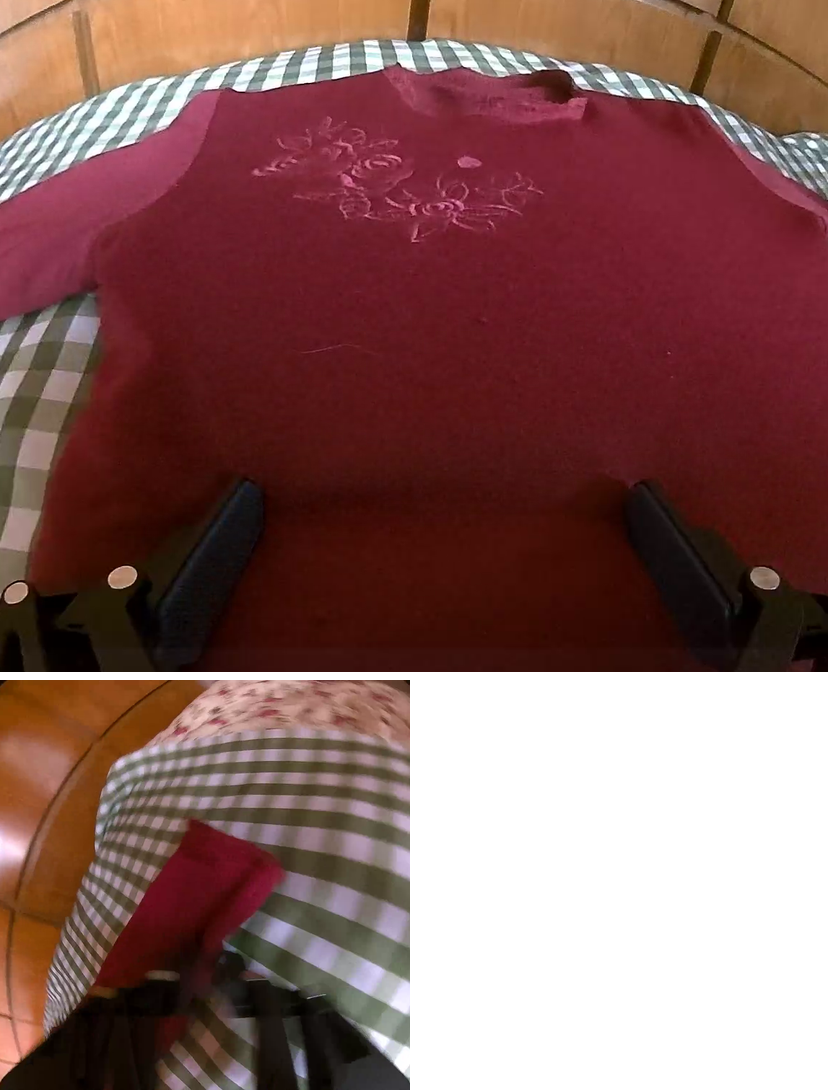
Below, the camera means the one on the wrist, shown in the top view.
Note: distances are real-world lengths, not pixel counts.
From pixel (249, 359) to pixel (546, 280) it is 105 mm.
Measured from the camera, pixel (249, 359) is 127 mm away.
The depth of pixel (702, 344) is 141 mm.
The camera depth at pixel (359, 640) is 79 mm.
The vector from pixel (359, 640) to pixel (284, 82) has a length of 377 mm.
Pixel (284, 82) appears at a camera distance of 317 mm.
